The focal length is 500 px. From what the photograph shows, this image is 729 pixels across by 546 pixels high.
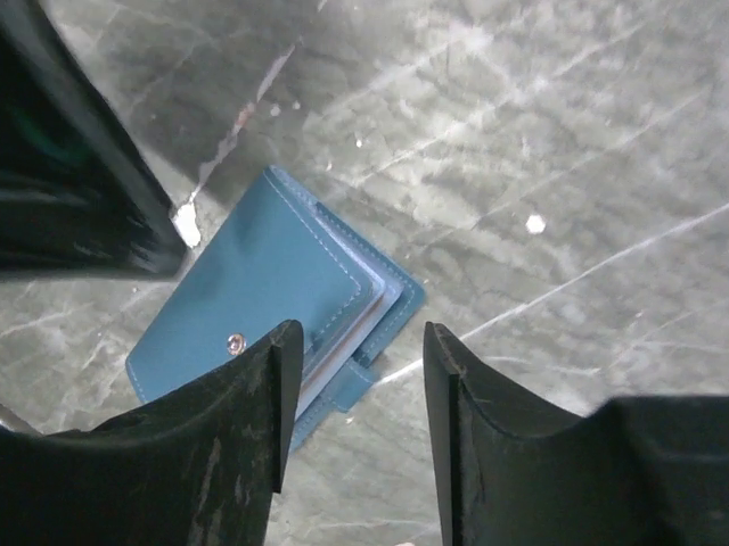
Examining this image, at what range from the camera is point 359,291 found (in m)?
0.156

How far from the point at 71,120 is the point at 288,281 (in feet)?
0.259

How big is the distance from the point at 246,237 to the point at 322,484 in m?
0.120

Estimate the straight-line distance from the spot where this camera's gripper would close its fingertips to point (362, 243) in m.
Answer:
0.060

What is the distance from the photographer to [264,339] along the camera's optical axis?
131 millimetres

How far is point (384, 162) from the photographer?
0.195 metres

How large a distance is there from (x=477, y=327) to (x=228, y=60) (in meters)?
0.146

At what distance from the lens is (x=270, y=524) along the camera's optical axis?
0.237 metres

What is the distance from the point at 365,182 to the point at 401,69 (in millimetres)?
45

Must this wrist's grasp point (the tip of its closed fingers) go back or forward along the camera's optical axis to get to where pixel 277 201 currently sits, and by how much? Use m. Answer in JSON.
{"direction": "forward", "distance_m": 0.034}

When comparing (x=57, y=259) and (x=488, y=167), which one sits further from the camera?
(x=488, y=167)

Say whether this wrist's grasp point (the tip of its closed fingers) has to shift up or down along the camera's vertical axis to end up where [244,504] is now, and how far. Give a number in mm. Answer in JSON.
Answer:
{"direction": "down", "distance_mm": 28}

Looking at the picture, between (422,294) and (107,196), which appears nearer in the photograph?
(107,196)

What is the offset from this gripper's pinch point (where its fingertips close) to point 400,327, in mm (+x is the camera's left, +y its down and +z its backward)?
(-16, 5, -57)

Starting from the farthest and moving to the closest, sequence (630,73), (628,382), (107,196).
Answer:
(628,382) → (630,73) → (107,196)

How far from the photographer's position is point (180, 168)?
20.8 cm

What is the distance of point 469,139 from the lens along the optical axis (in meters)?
0.189

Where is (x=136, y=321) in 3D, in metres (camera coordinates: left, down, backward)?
(0.103, 0.022, -0.225)

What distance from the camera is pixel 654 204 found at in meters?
0.183

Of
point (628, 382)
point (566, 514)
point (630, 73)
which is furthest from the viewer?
point (628, 382)

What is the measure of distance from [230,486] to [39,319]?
0.628ft

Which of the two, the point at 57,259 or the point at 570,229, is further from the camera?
the point at 570,229

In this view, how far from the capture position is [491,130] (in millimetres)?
187

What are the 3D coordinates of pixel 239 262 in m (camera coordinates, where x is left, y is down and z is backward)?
(0.047, -0.004, -0.190)

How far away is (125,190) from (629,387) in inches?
7.78

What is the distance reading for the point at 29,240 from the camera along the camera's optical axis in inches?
5.11

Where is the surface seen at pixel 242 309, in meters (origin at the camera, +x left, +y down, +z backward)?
(0.045, 0.014, -0.183)
